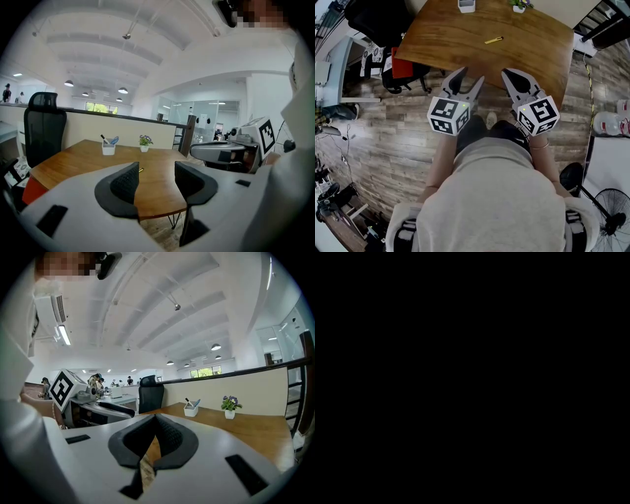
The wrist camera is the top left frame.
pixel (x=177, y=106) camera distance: 445.9 centimetres
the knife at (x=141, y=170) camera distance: 38.3 centimetres
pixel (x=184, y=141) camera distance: 169.7 centimetres
